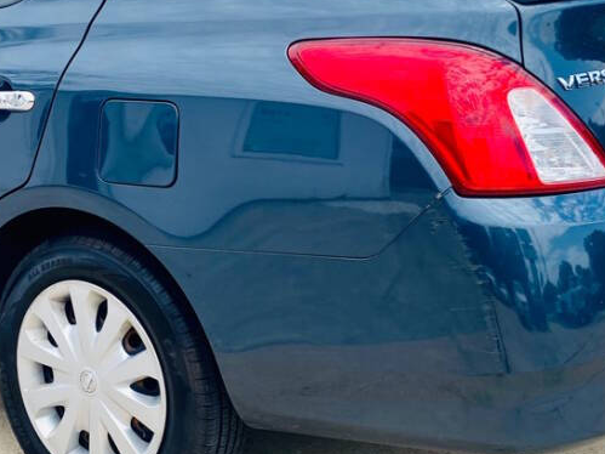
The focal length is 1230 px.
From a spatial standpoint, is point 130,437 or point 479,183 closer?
point 479,183

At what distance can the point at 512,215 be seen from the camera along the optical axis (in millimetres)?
2292

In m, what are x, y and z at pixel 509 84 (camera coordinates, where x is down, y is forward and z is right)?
(-0.27, 2.32, 0.38)

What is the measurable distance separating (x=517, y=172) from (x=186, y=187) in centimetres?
66

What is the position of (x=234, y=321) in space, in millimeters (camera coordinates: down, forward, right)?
(190, 2529, -140)

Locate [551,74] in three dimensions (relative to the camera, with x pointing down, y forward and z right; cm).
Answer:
(-29, 235, 46)

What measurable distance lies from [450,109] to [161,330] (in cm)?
80

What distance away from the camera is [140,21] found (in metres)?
2.67

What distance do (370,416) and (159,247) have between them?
0.54 meters

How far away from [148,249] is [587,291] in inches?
34.7

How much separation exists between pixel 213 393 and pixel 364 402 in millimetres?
350

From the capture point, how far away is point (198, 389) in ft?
8.62

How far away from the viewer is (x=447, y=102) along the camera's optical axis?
2.30m

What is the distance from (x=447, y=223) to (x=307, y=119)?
1.10ft

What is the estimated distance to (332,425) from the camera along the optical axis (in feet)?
8.37

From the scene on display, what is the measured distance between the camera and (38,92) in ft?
8.98

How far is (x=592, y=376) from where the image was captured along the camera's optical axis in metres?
2.38

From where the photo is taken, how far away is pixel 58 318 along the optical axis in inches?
111

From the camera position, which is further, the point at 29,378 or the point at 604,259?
the point at 29,378

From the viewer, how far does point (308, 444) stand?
3.33m
